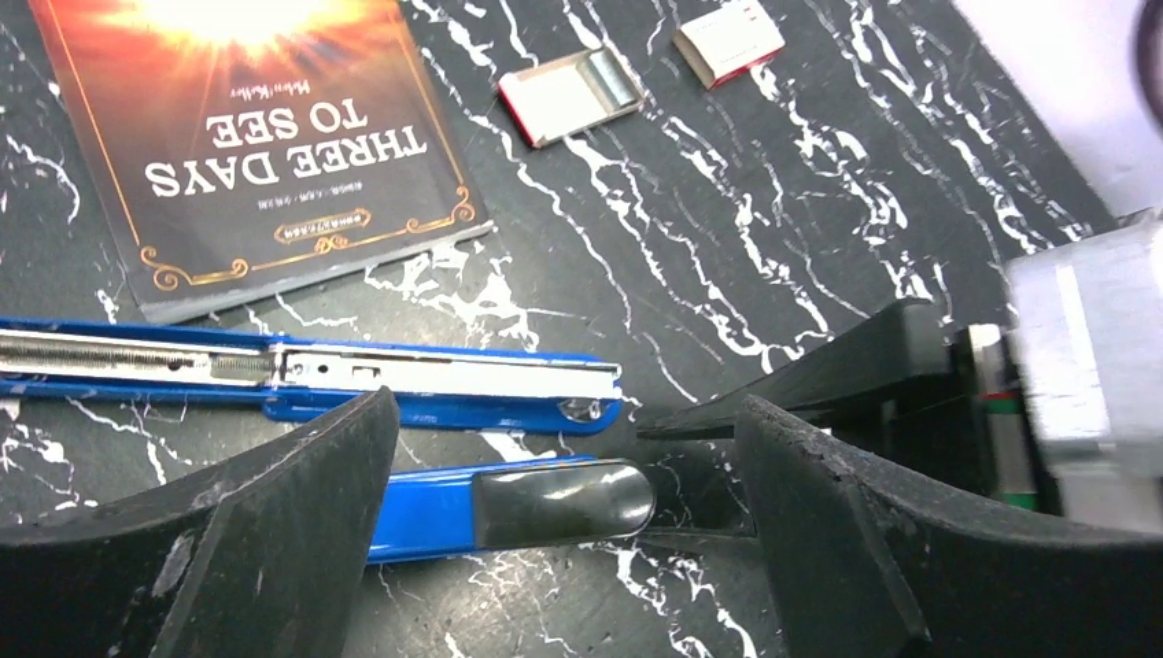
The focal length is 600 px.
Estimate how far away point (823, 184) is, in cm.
37.8
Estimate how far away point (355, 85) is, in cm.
27.1
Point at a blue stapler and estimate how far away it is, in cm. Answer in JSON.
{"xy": [412, 373], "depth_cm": 23.2}
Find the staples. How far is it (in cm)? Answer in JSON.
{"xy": [610, 76], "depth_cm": 32.9}
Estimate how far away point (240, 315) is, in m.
0.24
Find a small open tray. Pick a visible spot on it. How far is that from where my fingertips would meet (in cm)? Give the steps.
Where the fingertips would meet: pixel (561, 405), depth ~ 14.9 cm
Small open tray: pixel (549, 103), depth ~ 31.0 cm
Forward = object depth - fingertip depth = 31.0 - 14.9 = 16.1 cm
Right of the fingertips ~ -0.9 cm
Down from the fingertips ~ -13.9 cm
Distance = sqrt(forward**2 + right**2 + down**2) = sqrt(16.1**2 + (-0.9)**2 + (-13.9)**2) = 21.3 cm
